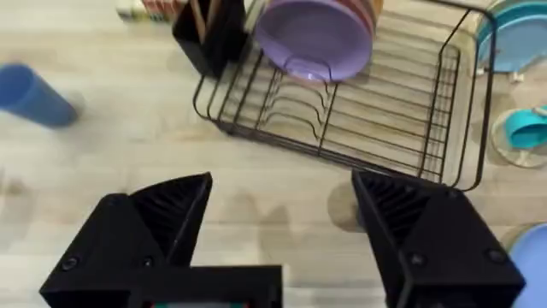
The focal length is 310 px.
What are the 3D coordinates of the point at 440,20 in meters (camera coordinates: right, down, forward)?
(0.307, -0.244, 0.588)

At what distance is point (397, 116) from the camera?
1.728 ft

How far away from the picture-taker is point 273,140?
501mm

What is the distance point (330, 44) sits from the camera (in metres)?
0.48

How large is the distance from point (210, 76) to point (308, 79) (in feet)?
0.54

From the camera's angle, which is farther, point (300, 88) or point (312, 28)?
point (300, 88)

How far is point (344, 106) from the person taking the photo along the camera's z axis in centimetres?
53.4

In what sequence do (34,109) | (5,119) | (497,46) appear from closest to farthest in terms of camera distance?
1. (34,109)
2. (497,46)
3. (5,119)

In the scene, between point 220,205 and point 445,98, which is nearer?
point 220,205

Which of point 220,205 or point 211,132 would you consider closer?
point 220,205

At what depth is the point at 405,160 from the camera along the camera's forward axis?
19.74 inches

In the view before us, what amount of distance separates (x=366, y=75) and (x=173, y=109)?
341mm

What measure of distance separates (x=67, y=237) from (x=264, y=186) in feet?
1.01

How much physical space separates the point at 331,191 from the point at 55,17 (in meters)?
0.62

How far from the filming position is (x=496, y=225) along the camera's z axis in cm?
47.4

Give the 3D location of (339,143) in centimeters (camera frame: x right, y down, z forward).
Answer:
(10.2, -1.0, 51.1)

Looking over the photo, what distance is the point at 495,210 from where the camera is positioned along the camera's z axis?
0.48 meters

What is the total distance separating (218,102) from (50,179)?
295mm

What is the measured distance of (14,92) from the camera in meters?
0.48

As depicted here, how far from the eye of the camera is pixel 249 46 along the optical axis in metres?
0.58

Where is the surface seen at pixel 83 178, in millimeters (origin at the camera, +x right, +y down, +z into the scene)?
(-311, 46, 502)

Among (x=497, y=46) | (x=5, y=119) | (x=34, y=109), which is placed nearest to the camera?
(x=34, y=109)

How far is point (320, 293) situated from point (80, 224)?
0.38 meters
